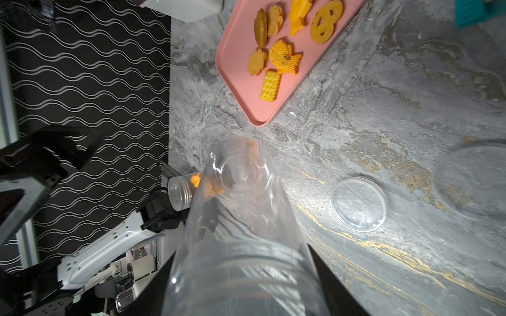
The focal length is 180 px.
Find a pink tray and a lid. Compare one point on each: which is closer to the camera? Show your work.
Pink tray: pixel (238, 44), depth ≈ 37.1 cm
Lid: pixel (357, 198), depth ≈ 23.7 cm
Depths: 23.7 < 37.1
Answer: lid
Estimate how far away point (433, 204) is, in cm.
18.6
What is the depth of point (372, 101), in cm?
21.7
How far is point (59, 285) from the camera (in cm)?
36.3
